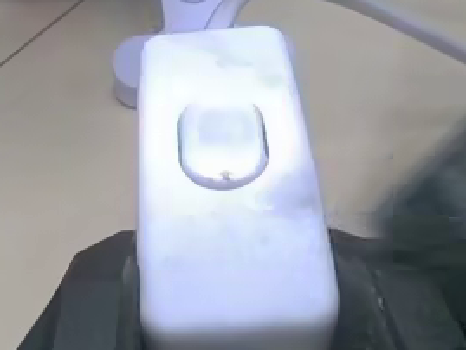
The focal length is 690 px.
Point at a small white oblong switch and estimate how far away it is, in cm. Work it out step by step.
Position in the image: (226, 181)
Endpoints: (138, 206), (320, 196)
Span in pixels = √((320 - 138)² + (206 - 196)²) = 182 px
Physical span ≈ 2.3 cm
Distance from the camera = focal length · physical span / span in pixels = 690 · 2.3 / 182 = 8.7 cm
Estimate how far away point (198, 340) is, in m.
0.079
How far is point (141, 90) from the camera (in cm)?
10.2
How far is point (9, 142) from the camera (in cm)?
25.8
